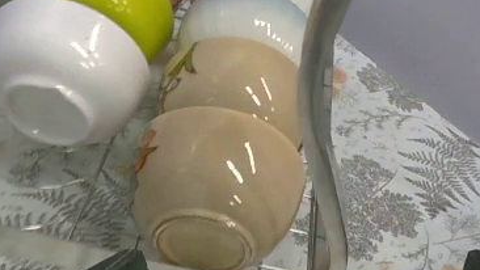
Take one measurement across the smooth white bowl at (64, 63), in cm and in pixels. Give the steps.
True size ≈ 9.6 cm
Edge pixels: (28, 136), (92, 10)
Size in the image = √((92 − 28)² + (136 − 10)²) = 141 px
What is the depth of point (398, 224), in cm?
52.8
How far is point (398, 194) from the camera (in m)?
0.555
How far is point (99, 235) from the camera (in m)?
0.414
